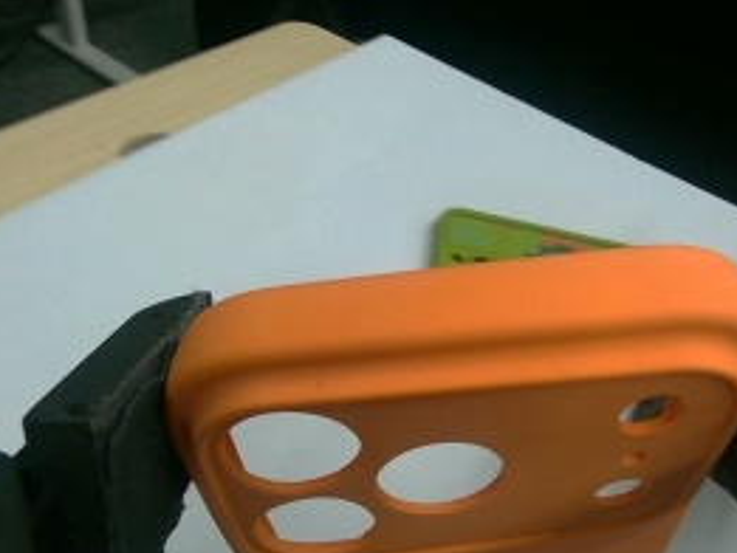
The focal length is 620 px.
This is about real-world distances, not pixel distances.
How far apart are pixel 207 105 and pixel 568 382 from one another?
1.501ft

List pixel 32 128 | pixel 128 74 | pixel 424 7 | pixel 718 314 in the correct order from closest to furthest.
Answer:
pixel 718 314 < pixel 32 128 < pixel 424 7 < pixel 128 74

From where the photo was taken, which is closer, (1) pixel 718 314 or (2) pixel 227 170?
(1) pixel 718 314

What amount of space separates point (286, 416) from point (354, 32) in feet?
4.38

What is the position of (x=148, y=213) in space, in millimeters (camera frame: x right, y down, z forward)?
(-125, -36, 355)

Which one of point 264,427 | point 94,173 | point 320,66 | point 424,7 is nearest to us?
point 264,427

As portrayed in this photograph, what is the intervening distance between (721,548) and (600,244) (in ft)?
0.63

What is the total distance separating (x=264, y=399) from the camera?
0.07 metres

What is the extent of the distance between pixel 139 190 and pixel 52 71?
1571 mm

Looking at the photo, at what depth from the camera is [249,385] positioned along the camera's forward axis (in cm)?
6.9

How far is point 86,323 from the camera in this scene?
0.978ft

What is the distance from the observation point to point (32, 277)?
1.022 ft

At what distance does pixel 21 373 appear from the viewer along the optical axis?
27.4 centimetres

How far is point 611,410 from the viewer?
7.1 centimetres

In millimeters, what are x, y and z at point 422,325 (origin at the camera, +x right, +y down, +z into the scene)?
(6, 5, 67)

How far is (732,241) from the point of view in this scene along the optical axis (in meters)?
0.43

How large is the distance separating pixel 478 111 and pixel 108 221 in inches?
11.44

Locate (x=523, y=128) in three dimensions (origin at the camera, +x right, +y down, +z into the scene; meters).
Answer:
(0.123, -0.117, 0.482)

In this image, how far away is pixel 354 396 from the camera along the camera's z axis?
68mm

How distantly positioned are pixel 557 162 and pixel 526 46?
646mm

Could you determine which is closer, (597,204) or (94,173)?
(94,173)

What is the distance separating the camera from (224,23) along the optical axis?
5.017 ft

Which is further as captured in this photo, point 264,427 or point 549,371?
point 264,427
